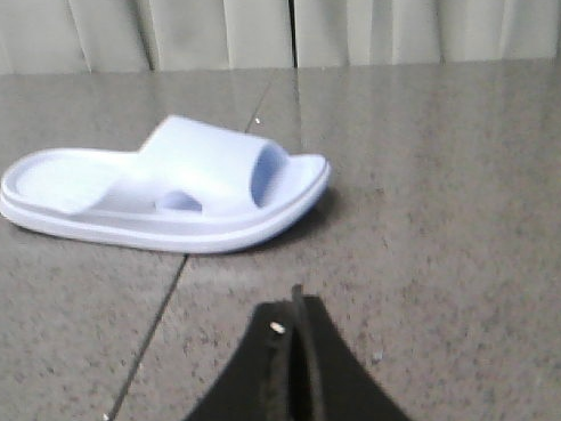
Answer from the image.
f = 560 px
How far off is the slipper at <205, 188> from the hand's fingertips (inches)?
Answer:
9.9 inches
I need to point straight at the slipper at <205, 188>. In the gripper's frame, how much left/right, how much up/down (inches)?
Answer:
left by 2.0 inches; down by 2.2 inches
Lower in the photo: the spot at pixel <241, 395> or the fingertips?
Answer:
the spot at pixel <241, 395>
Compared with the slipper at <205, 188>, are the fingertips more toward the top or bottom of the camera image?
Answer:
bottom
